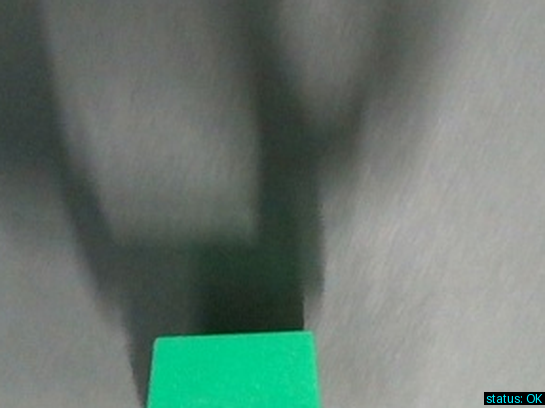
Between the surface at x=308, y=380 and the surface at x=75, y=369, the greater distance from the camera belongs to the surface at x=75, y=369.
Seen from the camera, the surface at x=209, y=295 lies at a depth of 6.7 in.
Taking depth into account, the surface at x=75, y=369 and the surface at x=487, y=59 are 4.9 in apart.
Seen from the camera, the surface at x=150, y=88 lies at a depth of 5.5 in.
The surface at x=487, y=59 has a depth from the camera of 5.3 in.
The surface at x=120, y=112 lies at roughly 5.7 in from the camera.
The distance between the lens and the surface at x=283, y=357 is 6.0 in.
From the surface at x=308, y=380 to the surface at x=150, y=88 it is 2.6 in.
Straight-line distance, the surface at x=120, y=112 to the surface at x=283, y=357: 2.3 in.
